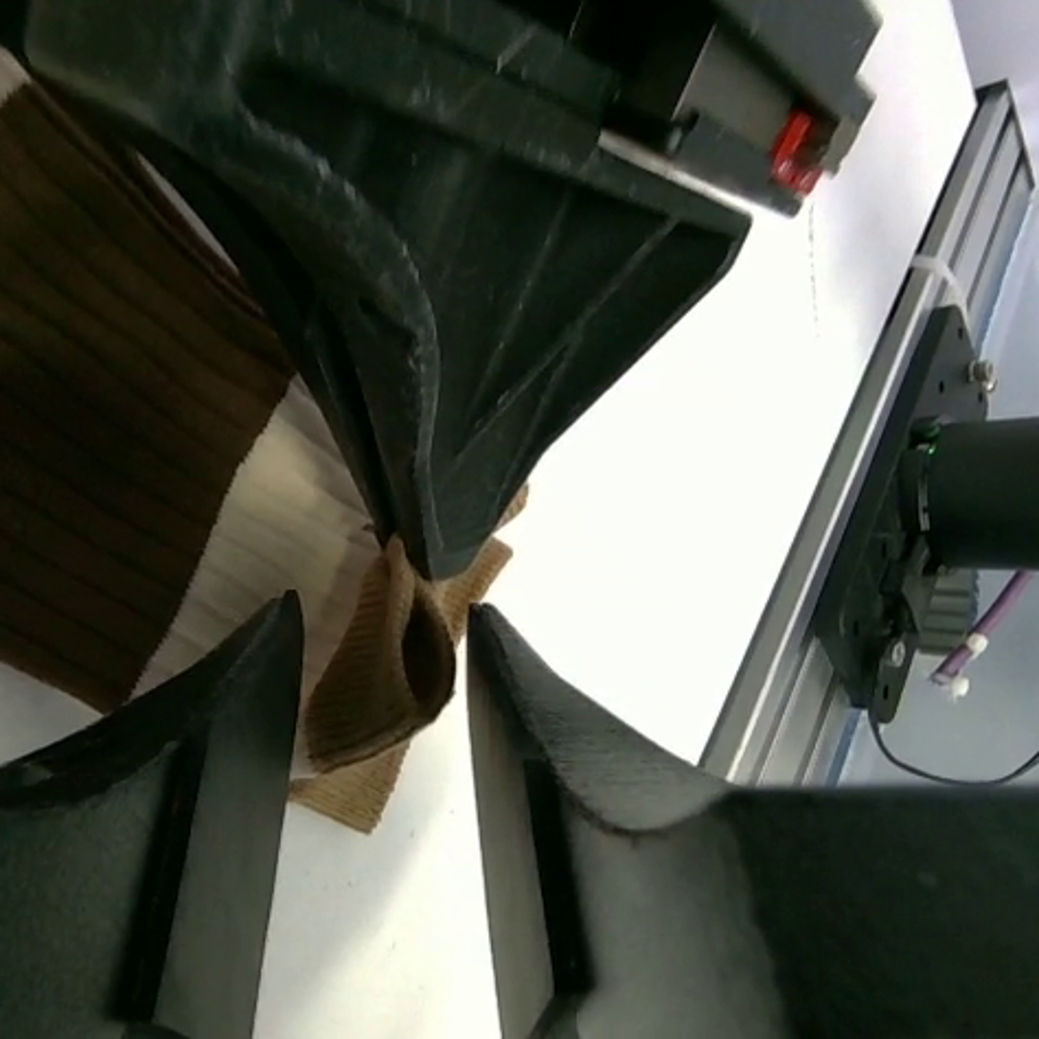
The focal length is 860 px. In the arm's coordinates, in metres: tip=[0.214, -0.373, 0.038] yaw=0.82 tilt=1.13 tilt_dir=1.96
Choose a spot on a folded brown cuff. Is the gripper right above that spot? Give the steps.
Folded brown cuff: pixel (386, 678)
Spot straight below the gripper: (381, 620)
Error right in the picture ≈ -0.001 m
Error up in the picture ≈ -0.009 m
Picture right, in the arm's axes = (cos(yaw), sin(yaw)) = (cos(0.82), sin(0.82)) = (0.682, 0.731)
Picture up, in the arm's axes = (-sin(yaw), cos(yaw)) = (-0.731, 0.682)
Move = error right × picture right + error up × picture up = -0.001 × (0.682, 0.731) + (-0.009) × (-0.731, 0.682) = (0.006, -0.007) m
New position = tip + move = (0.214, -0.373) + (0.006, -0.007) = (0.220, -0.380) m
Length of the move = √(0.006² + (-0.007)²) = 0.009 m
Lined up (within 0.02 m)? 0.009 < 0.02, so yes
